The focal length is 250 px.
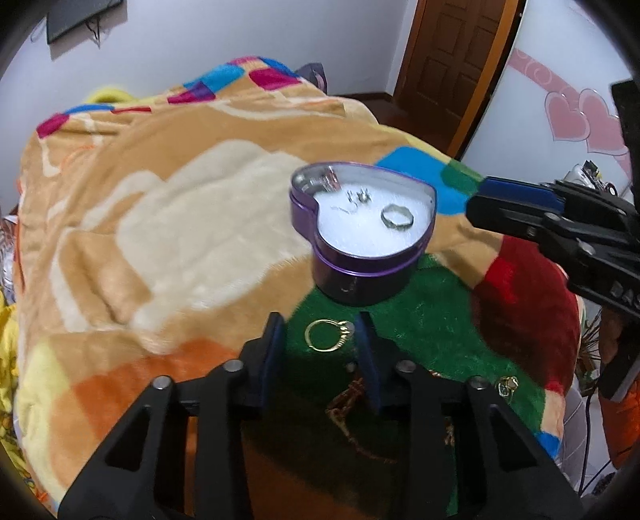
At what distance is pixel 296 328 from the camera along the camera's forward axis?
12.6cm

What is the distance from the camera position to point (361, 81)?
5.168 ft

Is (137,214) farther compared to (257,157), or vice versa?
(257,157)

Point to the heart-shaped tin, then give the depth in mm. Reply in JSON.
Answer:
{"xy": [362, 232], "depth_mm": 139}

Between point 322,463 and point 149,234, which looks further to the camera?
point 149,234

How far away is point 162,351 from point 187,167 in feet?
0.53

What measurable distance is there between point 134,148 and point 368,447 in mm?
307

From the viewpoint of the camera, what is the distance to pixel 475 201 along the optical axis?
105mm

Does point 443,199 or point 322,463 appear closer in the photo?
point 322,463

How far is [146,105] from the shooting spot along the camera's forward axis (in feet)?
1.31

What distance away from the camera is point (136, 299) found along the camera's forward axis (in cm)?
12.4

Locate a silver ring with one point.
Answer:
[397, 218]

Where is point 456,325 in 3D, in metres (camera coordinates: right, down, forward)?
(0.083, 0.041, 0.129)

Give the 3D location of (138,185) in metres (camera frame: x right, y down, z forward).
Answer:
(-0.165, -0.066, 0.171)

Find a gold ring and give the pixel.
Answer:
(326,335)

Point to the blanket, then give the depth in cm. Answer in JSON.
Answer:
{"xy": [160, 224], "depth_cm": 16.0}

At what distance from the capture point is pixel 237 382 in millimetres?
71

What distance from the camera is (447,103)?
137.0 centimetres

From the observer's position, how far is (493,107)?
0.72 meters

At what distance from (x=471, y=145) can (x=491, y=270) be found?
111.8 centimetres

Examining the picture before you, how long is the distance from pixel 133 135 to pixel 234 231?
0.19 m
